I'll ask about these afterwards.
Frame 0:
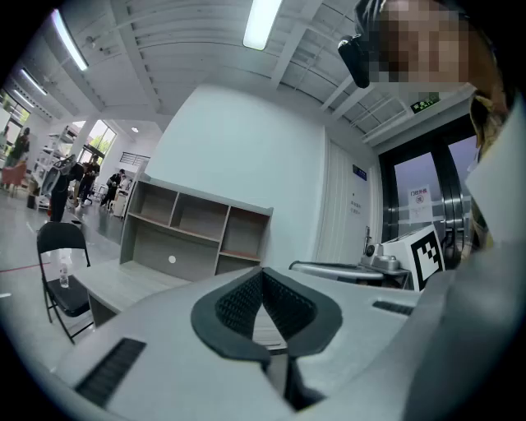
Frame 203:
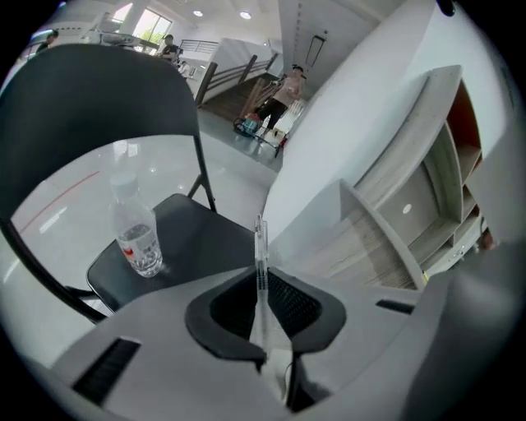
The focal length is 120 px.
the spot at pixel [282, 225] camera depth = 563 mm
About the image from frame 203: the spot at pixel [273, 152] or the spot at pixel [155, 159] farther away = the spot at pixel [273, 152]
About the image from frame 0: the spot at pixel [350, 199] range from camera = 1180 mm
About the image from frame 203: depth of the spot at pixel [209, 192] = 405 mm
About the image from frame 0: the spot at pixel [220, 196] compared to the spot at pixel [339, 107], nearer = the spot at pixel [220, 196]
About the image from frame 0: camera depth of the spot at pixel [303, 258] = 923 mm
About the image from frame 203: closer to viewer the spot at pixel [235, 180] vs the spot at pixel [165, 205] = the spot at pixel [165, 205]
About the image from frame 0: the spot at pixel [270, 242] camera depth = 869 mm
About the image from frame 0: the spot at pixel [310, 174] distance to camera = 1018 mm
